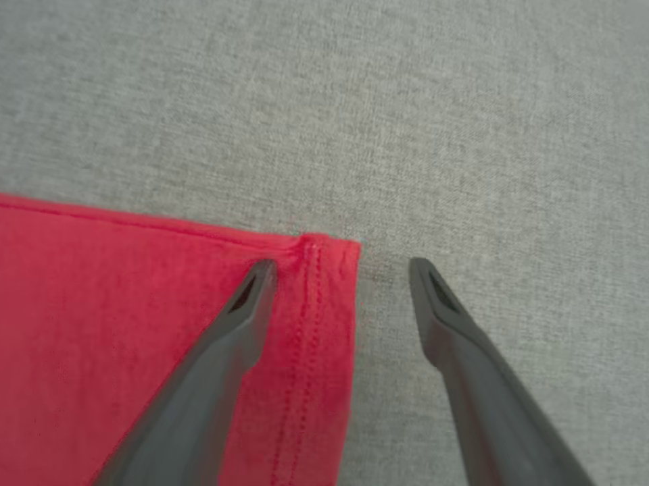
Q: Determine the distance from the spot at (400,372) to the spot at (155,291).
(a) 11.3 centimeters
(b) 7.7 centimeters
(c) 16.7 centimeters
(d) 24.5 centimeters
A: b
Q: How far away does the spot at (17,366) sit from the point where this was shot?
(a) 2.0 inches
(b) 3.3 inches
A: b
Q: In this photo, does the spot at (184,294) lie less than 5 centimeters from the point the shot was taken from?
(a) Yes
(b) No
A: b
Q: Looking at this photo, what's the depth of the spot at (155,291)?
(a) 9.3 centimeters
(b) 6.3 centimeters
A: a
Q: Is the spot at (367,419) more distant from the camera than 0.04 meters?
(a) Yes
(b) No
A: a
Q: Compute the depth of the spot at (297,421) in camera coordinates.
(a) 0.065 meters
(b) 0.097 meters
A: b
